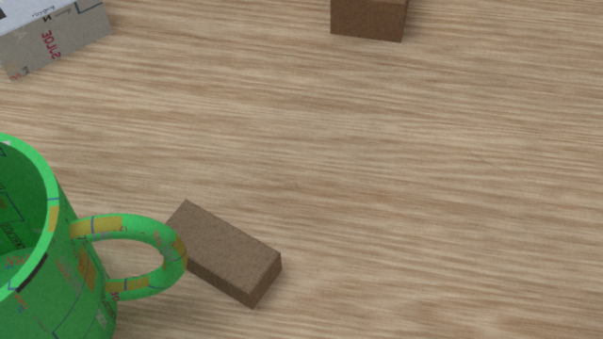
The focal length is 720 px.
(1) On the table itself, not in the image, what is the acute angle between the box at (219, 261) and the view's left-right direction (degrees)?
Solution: 33
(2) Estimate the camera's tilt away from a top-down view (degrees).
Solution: 34
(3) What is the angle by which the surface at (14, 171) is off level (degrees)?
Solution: 90
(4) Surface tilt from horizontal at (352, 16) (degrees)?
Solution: 90
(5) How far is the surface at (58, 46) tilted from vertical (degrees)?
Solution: 0
